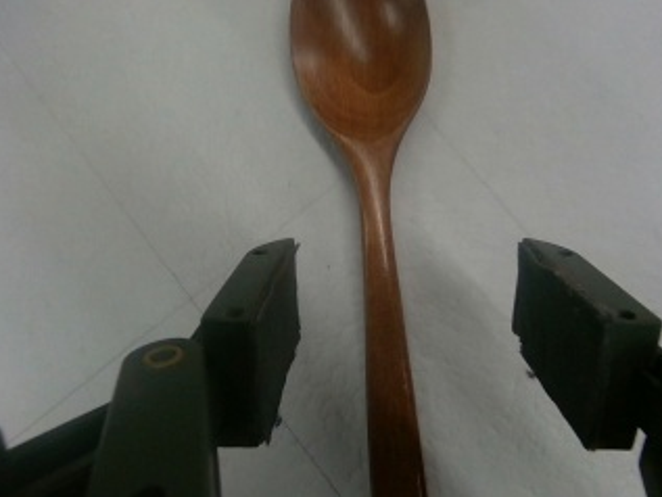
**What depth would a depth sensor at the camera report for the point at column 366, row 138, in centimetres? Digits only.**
13.2

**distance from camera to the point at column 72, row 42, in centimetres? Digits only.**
15.3

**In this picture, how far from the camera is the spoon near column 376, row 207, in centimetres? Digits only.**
13.2

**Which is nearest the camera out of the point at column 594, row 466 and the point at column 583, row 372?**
point at column 583, row 372

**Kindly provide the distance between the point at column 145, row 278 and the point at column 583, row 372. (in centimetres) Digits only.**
12.3

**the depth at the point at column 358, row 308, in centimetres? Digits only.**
13.7

